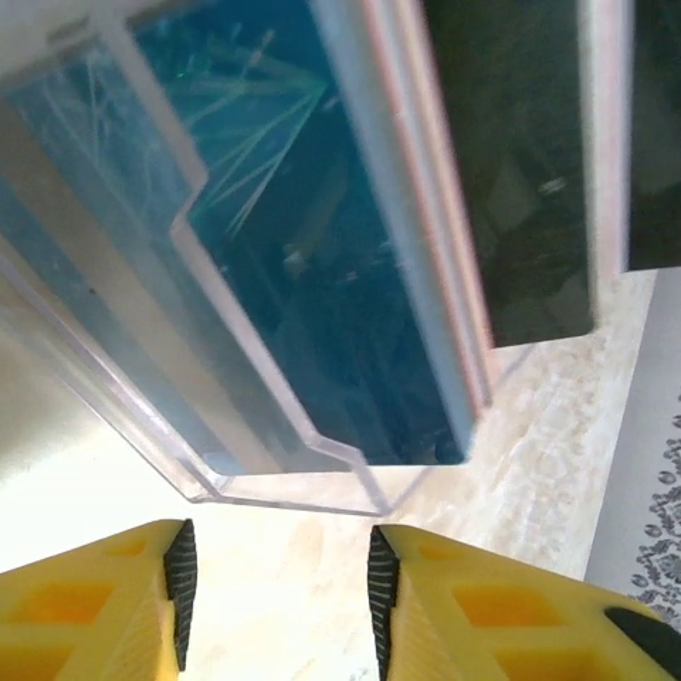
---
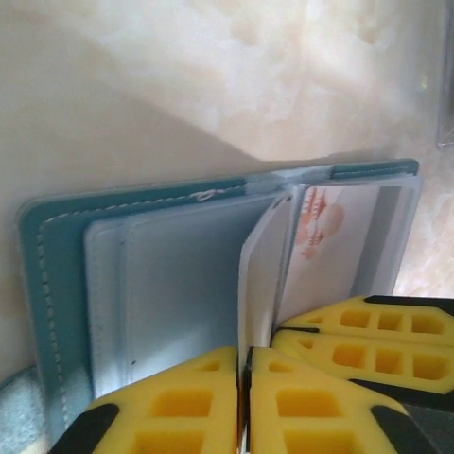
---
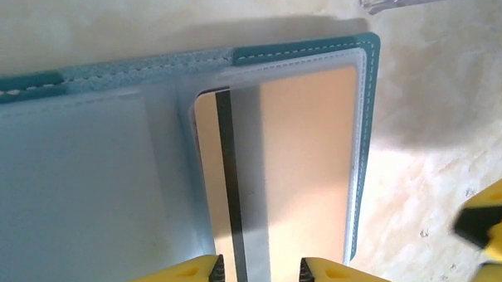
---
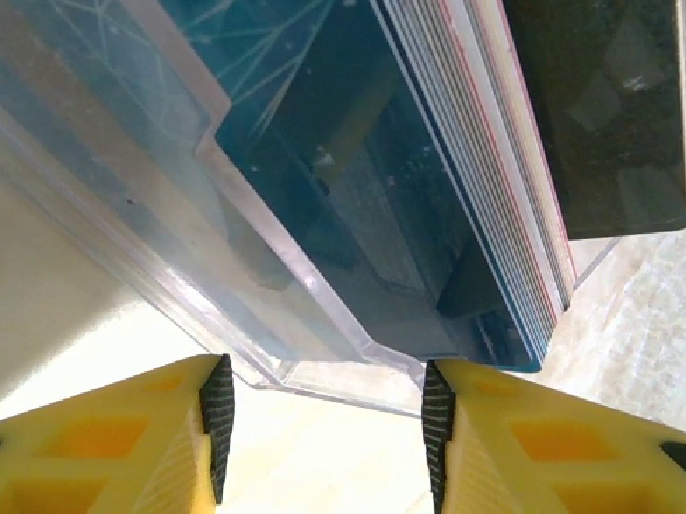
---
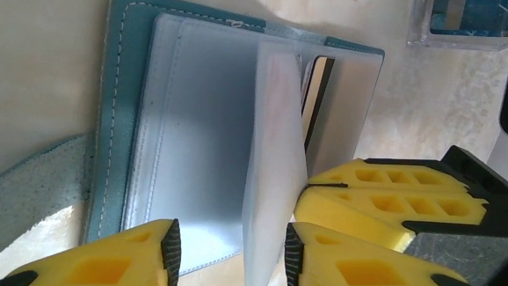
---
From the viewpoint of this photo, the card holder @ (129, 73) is 99mm away.
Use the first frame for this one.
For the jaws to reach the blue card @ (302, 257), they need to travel 2mm right, 50mm up and 3mm forward.
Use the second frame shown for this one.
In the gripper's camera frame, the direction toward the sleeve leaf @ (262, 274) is up.
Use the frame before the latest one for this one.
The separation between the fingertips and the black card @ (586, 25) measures 68mm.
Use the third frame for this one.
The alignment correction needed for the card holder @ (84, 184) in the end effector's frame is 46mm left and 28mm up.
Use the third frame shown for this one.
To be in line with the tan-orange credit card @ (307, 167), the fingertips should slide 14mm right.
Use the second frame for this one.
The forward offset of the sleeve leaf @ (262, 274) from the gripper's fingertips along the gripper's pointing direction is 23mm.
